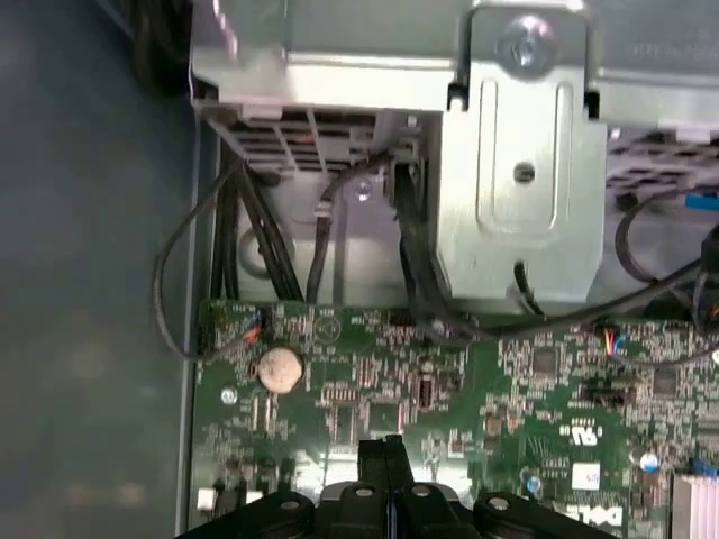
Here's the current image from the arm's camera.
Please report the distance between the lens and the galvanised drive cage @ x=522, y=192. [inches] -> Approximately 5.0 in.
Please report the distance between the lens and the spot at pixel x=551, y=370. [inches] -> Approximately 8.2 in.
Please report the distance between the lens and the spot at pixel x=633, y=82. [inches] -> Approximately 5.1 in.
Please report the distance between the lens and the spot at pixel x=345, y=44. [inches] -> Approximately 5.0 in.
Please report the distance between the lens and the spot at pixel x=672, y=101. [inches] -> Approximately 5.1 in.
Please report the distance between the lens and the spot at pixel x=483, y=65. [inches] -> Approximately 5.0 in.
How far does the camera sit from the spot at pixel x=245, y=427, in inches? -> Approximately 8.1 in.
